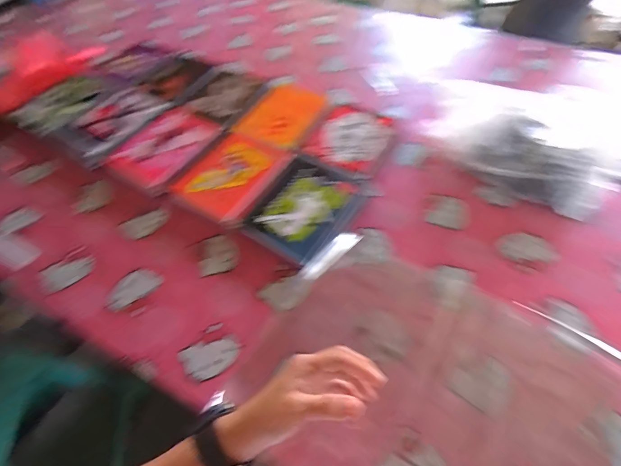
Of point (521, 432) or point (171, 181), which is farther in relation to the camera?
point (171, 181)

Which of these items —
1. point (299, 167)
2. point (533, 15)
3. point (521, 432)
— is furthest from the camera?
point (533, 15)

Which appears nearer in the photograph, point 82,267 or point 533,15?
point 82,267

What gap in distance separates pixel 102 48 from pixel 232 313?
3.289 feet

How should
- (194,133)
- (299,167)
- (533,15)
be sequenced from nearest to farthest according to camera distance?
(299,167)
(194,133)
(533,15)

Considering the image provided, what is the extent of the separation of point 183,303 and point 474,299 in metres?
0.472

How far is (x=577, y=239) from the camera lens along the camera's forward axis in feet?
2.047

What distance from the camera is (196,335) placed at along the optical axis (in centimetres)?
55.0

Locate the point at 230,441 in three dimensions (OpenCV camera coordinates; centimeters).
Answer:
(-6.9, 18.1, 30.2)

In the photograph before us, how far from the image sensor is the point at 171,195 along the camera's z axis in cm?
70.6

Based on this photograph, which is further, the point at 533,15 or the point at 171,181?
the point at 533,15

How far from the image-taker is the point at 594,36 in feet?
6.214

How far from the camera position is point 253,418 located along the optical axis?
30.7 centimetres

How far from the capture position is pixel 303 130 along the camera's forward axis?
2.609ft

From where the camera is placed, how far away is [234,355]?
527 millimetres

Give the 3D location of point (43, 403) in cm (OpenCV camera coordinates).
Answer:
(-85.6, 54.5, 111.6)

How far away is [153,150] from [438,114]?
2.079 feet

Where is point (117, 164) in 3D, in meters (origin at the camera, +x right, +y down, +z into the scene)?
(-0.421, -0.149, 0.759)

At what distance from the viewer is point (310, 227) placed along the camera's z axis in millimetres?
626

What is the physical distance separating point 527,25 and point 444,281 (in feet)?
5.475

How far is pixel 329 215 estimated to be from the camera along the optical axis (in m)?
0.637

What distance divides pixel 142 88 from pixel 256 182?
0.445 m

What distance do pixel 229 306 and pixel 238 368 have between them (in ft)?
0.329
